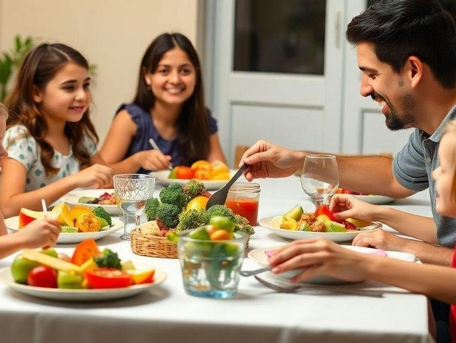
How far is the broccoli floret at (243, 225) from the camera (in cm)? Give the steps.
Edge pixels: (232, 220), (254, 230)
Physical size ≈ 5.3 cm
Size in pixels = √((254 − 232)² + (230 − 220)²) = 24 px
Focal length ≈ 900 px
Distance from the camera = focal length × physical size ÷ size in pixels = 900 × 5.3 ÷ 24 = 198.8 cm
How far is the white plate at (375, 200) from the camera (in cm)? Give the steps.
Edge pixels: (351, 196), (395, 199)
Physical size ≈ 12.9 cm
Size in pixels = √((395 − 351)² + (199 − 196)²) = 44 px
Distance from the camera = focal length × physical size ÷ size in pixels = 900 × 12.9 ÷ 44 = 263.9 cm
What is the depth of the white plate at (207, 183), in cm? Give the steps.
Edge pixels: (150, 174), (232, 174)
Physical size ≈ 26.4 cm
Size in pixels = 232 − 150 = 82 px
Distance from the camera = focal length × physical size ÷ size in pixels = 900 × 26.4 ÷ 82 = 289.8 cm
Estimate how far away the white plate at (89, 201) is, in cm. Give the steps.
Edge pixels: (60, 199), (122, 214)
Physical size ≈ 18.2 cm
Size in pixels = √((122 − 60)² + (214 − 199)²) = 64 px
Distance from the camera = focal length × physical size ÷ size in pixels = 900 × 18.2 ÷ 64 = 255.9 cm
